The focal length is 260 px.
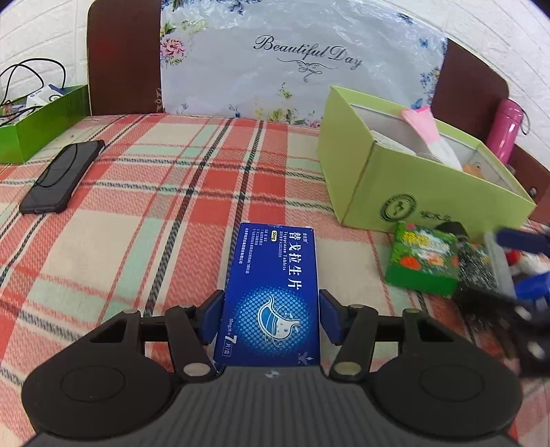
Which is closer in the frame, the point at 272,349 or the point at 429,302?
the point at 272,349

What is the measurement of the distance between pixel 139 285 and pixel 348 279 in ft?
0.505

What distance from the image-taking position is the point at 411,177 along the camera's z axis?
0.599 ft

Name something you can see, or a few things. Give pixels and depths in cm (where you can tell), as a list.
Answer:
- black phone (62,177): 21.9 cm
- pink bottle (507,130)
- blue tablet box (271,292): 13.9 cm
- dark green bin (45,127)

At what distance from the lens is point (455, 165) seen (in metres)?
0.237

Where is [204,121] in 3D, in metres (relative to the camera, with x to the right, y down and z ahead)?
(-0.105, -0.173, 0.362)

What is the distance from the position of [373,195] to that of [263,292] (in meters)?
0.125

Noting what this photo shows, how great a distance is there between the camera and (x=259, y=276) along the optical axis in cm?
14.7

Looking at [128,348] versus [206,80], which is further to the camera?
[206,80]

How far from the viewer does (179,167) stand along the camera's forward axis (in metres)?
0.263

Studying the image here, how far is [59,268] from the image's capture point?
0.152 metres

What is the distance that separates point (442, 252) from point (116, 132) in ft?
1.445

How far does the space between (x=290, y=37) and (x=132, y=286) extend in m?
0.391

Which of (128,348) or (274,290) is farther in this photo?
(274,290)

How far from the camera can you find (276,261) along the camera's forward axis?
15.6cm

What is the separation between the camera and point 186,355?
0.066 meters

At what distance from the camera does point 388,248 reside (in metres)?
0.218

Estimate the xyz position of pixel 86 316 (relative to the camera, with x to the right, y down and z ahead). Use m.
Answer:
(-0.126, 0.057, 0.134)
